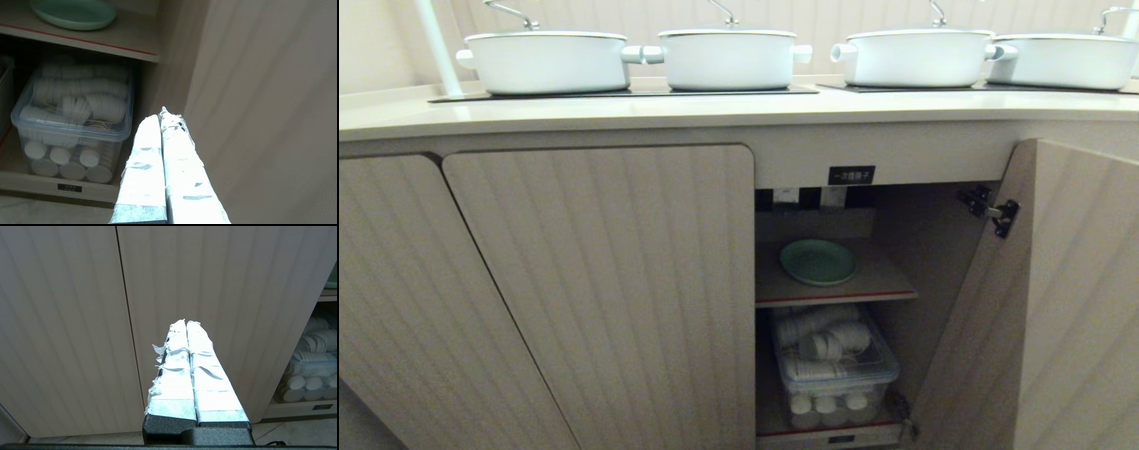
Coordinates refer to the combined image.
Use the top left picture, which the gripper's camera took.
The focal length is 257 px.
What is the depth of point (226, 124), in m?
0.253
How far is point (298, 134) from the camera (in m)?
0.164
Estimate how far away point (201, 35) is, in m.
0.330
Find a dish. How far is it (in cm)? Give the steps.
Position in the image: (74, 10)
Endpoints: (29, 4), (114, 18)
Span in pixels = sqrt((114 - 29)**2 + (18 - 4)**2) = 86 px
Physical span ~ 19.5 cm
Depth = focal length * physical span / span in pixels = 257 * 19.5 / 86 = 58.3 cm
